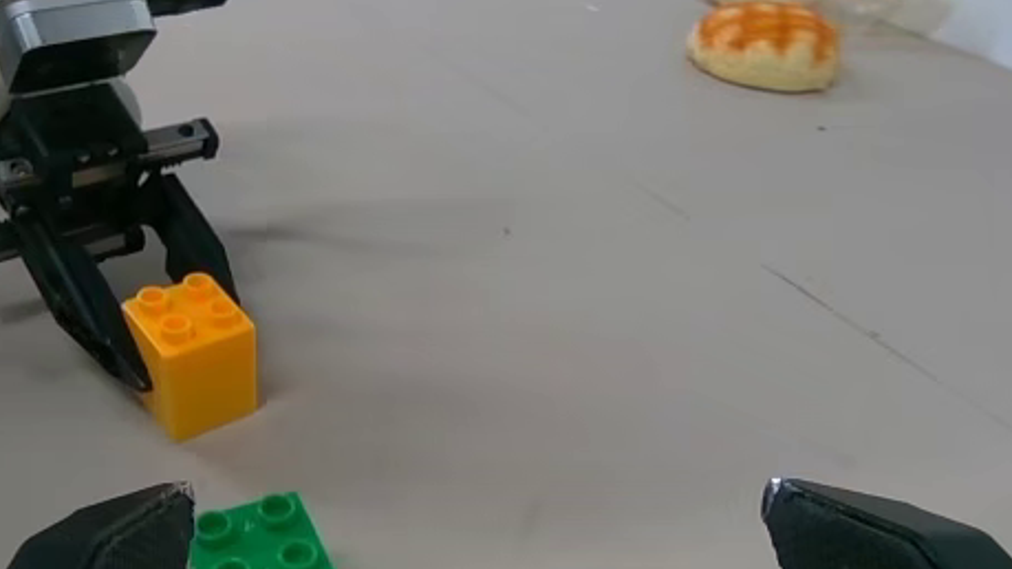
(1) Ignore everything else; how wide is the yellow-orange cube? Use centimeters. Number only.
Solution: 3.2
